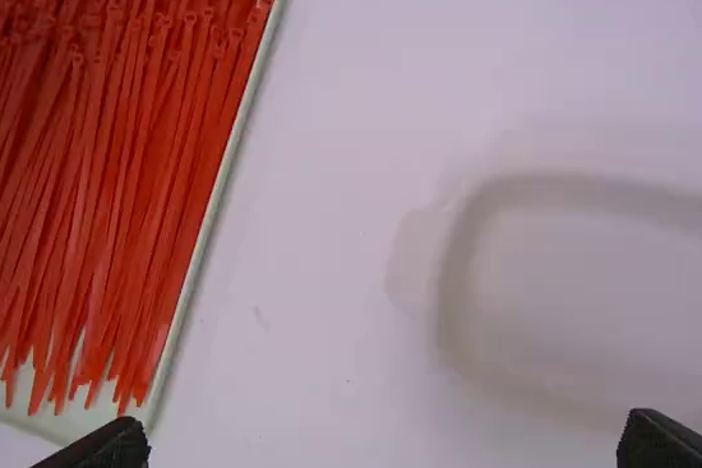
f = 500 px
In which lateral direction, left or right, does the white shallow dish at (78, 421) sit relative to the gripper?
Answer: left
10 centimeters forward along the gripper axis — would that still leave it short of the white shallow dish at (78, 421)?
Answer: yes
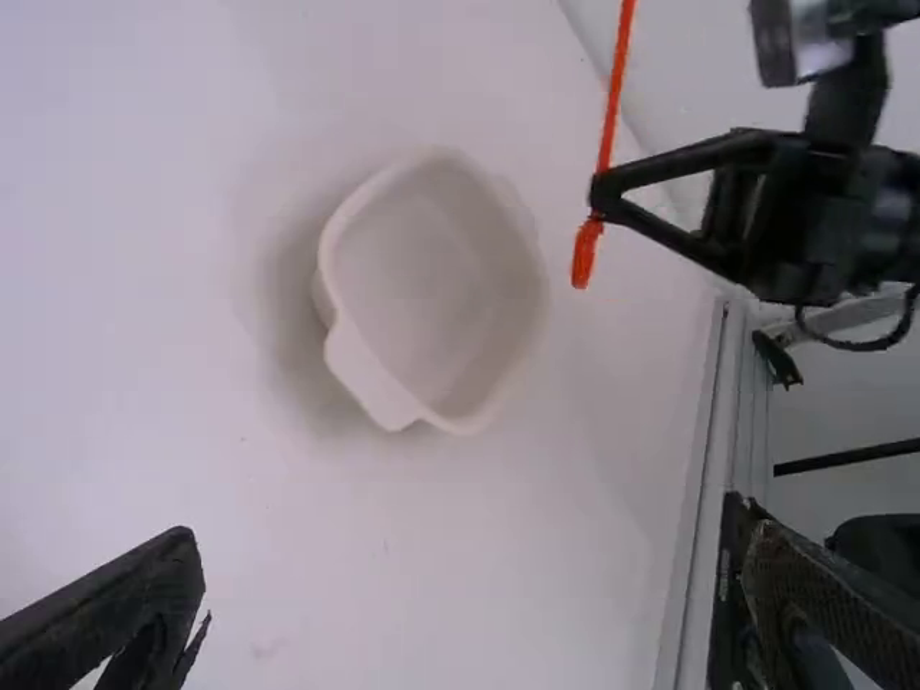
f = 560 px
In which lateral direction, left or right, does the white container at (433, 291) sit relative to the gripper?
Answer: left
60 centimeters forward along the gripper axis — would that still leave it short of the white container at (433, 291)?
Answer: no
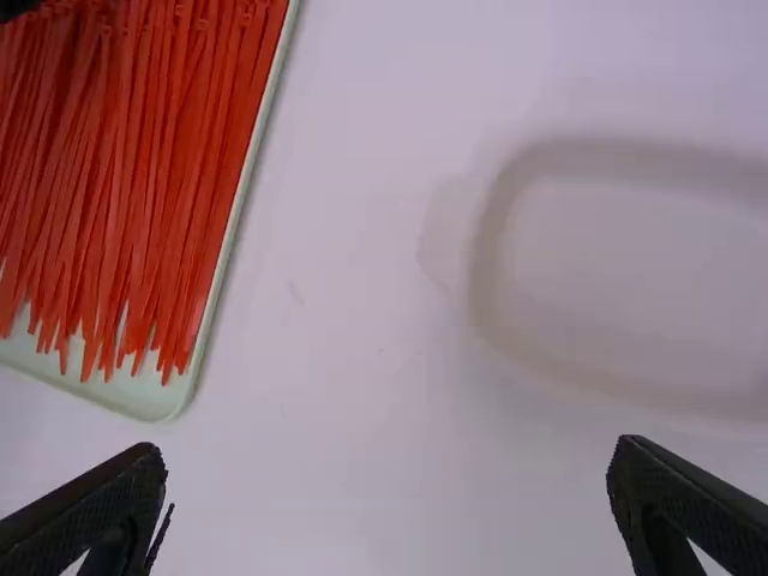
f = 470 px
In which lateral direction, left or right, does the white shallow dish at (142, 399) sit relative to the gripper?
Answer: left
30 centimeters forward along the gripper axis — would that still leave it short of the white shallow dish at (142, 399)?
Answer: no
